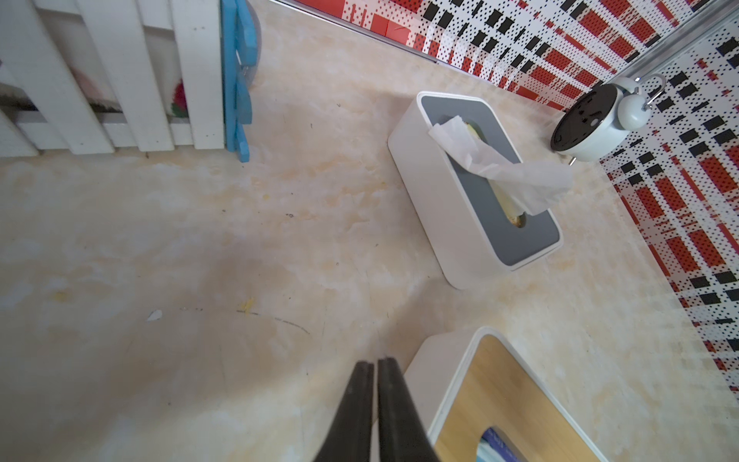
> The point at (206, 342): less than 10 cm from camera?
no
> The point at (300, 360) and the point at (383, 205): which is further from the camera?
the point at (383, 205)
> Can you tell if the point at (184, 99) is closer to the camera than the point at (363, 134)?
yes
> Which of the point at (145, 377) and the point at (319, 409) is the camera farther from?
the point at (319, 409)
